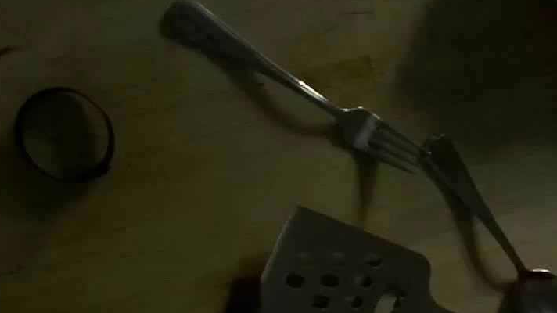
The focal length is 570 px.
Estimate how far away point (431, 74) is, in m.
0.402
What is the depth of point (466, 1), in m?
0.396
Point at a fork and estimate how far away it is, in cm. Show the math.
Location: (192, 23)
Edge pixels: (168, 9), (417, 165)
Apparent span = √((417 - 168)² + (165 - 9)²) = 294 px
Real span ≈ 19.7 cm
Distance = focal length · real span / apparent span = 570 · 19.7 / 294 = 38.2 cm
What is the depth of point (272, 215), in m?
0.407
